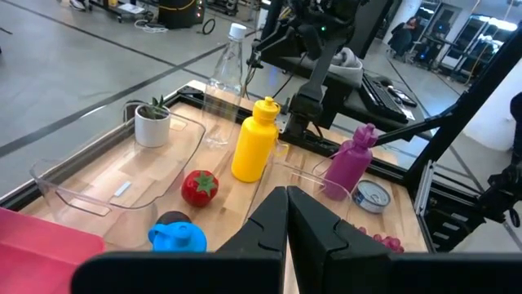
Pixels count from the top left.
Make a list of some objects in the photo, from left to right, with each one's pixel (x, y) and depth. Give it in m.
pink plastic bin: [39, 256], 0.357 m
clear plastic bin: [112, 189], 0.481 m
potted succulent plant: [152, 121], 0.561 m
blue bottle: [181, 237], 0.226 m
red tomato: [199, 188], 0.470 m
clear plastic bottle: [222, 100], 0.587 m
yellow squeeze bottle: [258, 134], 0.525 m
clear plastic bin: [275, 174], 0.647 m
purple squeeze bottle: [355, 155], 0.565 m
tin can: [370, 196], 0.632 m
black keyboard: [377, 100], 1.044 m

